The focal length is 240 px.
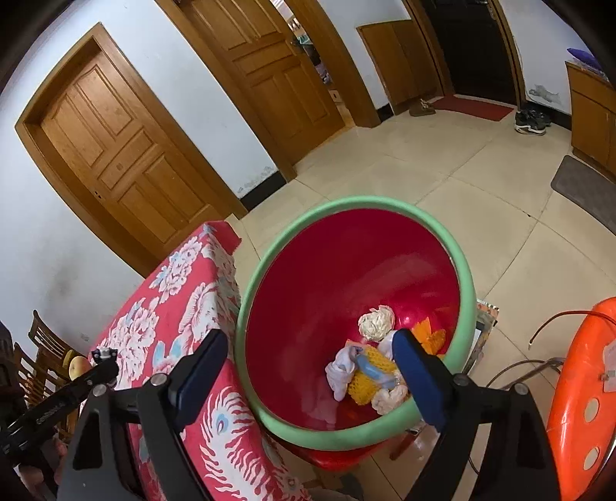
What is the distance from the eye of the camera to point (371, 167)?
1303 mm

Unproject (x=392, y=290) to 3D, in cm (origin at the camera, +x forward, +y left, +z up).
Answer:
(36.8, -13.6, -3.7)

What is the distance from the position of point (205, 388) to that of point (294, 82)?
7.020 feet

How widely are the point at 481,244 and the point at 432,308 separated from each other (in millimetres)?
561

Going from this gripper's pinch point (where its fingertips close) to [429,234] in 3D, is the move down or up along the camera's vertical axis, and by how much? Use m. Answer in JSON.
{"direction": "up", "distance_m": 0.067}

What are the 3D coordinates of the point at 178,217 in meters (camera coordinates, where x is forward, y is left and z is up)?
(1.642, 1.026, 0.394)

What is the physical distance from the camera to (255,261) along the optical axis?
4.129 ft

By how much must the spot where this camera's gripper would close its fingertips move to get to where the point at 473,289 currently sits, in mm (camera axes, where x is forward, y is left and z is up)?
(8, -115, 21)

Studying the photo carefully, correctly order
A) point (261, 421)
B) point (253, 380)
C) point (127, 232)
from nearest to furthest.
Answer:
point (261, 421) < point (253, 380) < point (127, 232)

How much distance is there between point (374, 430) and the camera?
0.379 feet

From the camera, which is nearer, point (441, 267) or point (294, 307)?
point (441, 267)

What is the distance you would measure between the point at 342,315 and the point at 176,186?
167.5 cm

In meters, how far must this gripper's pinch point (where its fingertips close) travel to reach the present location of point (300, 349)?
0.22

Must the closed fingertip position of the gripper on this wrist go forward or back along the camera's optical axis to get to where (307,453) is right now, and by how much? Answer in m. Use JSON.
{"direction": "forward", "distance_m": 0.034}

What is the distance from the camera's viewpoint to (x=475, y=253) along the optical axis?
673 millimetres

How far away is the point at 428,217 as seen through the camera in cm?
18.7

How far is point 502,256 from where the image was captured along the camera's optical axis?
606 mm

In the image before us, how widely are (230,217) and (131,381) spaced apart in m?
1.70

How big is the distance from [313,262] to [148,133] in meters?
1.72

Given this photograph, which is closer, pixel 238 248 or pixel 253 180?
pixel 238 248

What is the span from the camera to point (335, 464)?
0.499ft

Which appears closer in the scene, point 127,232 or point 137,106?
point 137,106

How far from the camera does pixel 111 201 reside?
129.8 centimetres

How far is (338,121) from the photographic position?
1.91 meters

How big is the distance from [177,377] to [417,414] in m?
0.13

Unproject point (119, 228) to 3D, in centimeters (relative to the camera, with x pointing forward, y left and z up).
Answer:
(138.6, 147.5, 30.7)

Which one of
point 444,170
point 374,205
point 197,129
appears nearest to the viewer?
point 374,205
